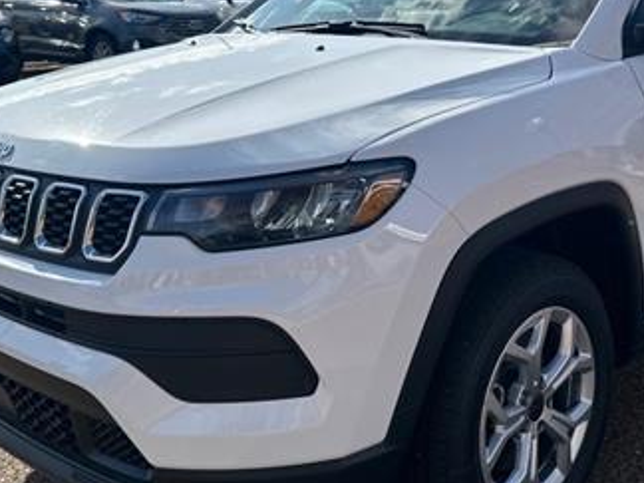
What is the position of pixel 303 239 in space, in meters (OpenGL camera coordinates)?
(-0.04, 0.01, -2.01)

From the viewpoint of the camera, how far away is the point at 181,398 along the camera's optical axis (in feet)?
6.77

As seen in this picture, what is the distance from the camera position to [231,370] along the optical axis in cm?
203

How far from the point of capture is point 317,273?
2.00 meters

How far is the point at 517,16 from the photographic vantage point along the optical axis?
2.92 metres

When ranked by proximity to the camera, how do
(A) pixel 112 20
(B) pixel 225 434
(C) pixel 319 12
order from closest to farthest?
(B) pixel 225 434
(C) pixel 319 12
(A) pixel 112 20

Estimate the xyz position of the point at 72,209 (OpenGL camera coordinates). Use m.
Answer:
(-0.57, 0.07, -2.18)

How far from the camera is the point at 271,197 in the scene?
6.65ft

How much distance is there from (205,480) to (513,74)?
1.30 m

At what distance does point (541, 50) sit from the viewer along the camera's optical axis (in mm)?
2676

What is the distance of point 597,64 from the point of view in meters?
2.68

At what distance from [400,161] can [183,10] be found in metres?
11.8

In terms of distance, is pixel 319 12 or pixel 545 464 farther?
pixel 319 12

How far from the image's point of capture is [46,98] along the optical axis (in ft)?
8.92

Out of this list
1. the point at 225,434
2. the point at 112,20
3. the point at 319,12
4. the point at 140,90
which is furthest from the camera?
the point at 112,20

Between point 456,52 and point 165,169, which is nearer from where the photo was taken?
point 165,169

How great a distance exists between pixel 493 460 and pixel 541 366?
0.30 m

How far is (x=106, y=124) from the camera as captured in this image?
2.33 meters

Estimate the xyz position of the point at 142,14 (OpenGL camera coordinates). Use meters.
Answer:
(-2.50, 3.16, -13.07)

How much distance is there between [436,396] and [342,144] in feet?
2.13

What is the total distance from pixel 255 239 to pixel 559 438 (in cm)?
118

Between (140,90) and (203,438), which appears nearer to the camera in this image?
(203,438)

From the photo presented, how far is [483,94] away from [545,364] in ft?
2.56
